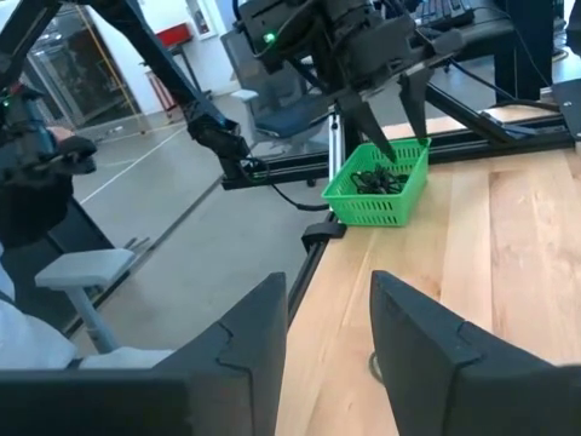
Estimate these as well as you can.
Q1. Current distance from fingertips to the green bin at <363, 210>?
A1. 16.0in

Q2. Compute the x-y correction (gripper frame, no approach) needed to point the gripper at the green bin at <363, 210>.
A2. 3.1in to the right, 4.3in down

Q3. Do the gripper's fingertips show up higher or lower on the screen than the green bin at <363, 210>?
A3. lower

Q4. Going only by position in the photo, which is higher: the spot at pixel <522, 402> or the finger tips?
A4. the finger tips

